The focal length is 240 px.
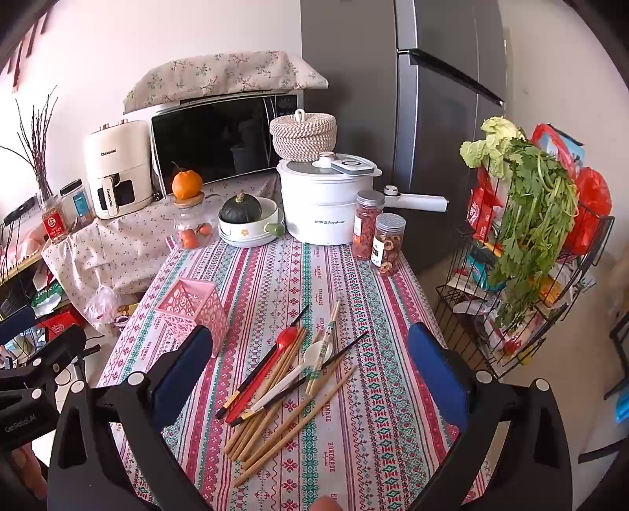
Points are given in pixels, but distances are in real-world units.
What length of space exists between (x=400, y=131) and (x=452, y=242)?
0.640m

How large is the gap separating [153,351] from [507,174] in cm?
67.6

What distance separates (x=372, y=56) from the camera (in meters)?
0.517

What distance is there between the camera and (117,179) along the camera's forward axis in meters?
0.524

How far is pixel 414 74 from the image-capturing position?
44.2cm

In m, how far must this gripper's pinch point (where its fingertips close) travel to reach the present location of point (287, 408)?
0.218

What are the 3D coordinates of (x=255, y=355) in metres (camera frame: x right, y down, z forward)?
(-0.084, 0.146, 0.346)

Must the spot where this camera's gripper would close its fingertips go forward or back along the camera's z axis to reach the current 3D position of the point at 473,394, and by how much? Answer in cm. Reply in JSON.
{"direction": "back", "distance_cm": 7.1}

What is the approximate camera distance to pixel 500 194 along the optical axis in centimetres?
33.0

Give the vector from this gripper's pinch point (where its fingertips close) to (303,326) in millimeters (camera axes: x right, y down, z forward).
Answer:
(-12, 74, 266)

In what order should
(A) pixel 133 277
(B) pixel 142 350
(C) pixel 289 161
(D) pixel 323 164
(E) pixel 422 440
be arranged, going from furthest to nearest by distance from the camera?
(A) pixel 133 277
(C) pixel 289 161
(D) pixel 323 164
(B) pixel 142 350
(E) pixel 422 440

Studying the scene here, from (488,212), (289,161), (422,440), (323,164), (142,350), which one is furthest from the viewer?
(289,161)

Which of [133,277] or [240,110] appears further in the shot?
[133,277]

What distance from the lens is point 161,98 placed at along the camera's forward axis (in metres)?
0.418

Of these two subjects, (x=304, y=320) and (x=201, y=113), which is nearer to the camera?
(x=304, y=320)

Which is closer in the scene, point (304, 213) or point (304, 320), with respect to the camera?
point (304, 320)

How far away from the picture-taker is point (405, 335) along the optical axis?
14.24 inches

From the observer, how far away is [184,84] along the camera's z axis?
44.1cm

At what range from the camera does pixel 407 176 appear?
62.1 centimetres

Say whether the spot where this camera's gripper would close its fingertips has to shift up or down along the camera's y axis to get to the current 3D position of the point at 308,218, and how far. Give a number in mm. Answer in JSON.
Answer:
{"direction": "up", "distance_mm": 127}

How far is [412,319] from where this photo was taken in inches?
15.27

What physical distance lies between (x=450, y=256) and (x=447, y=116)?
68.7 cm

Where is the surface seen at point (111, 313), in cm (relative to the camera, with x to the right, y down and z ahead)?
(-63.3, 17.1, 56.4)

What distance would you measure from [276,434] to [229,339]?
180 millimetres

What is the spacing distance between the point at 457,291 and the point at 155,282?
28.32 inches

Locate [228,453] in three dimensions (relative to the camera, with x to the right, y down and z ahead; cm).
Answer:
(-10.0, 23.8, 21.3)

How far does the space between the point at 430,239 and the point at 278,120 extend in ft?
2.232
